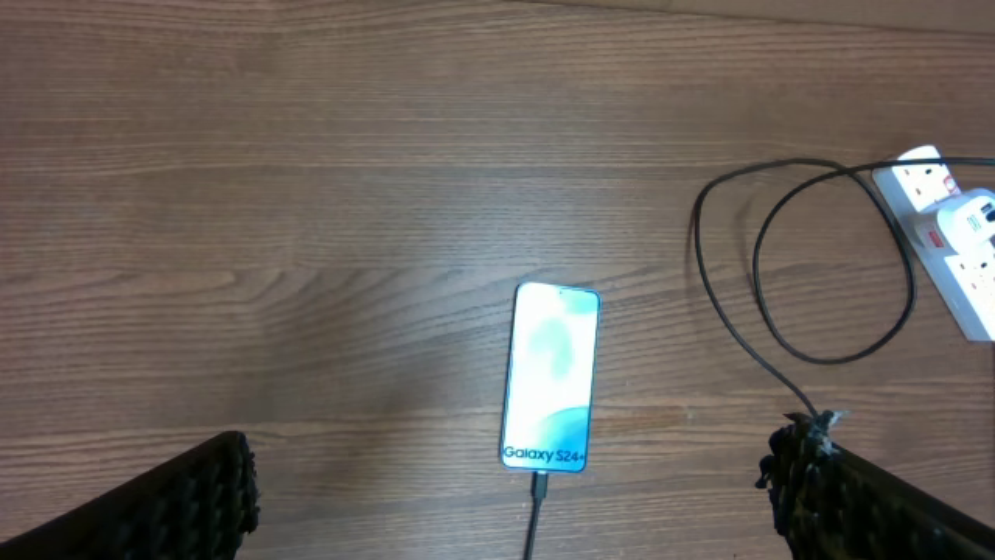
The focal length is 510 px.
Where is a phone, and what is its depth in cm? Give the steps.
Location: (557, 310)
Edge pixels: (542, 469), (558, 287)
Span in pixels = sqrt((558 - 542)^2 + (469 - 287)^2) = 183 px
Physical span: about 15.7 cm
Distance from the camera = focal length * physical span / span in pixels = 510 * 15.7 / 183 = 43.8 cm
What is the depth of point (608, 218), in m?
0.47
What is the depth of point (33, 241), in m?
0.39
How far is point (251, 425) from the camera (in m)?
0.40
